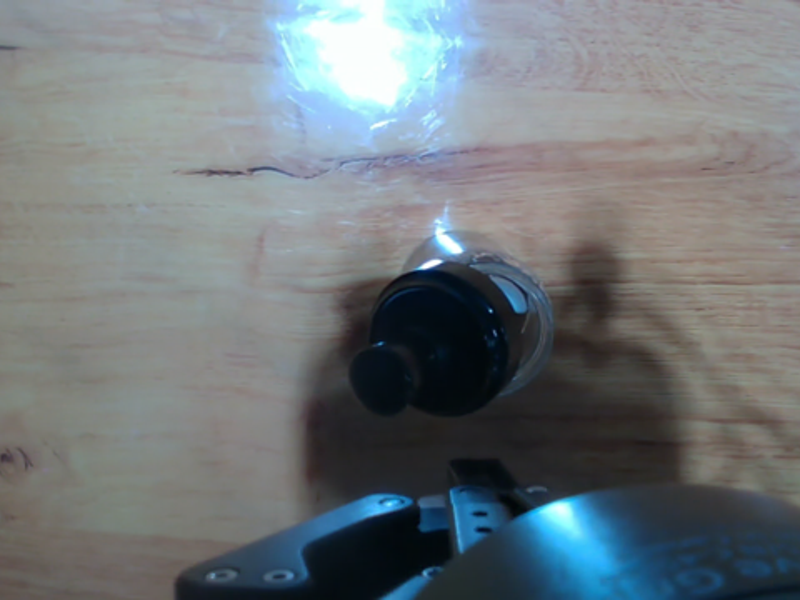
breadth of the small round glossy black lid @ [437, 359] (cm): 6.1
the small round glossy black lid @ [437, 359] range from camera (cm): 29.2
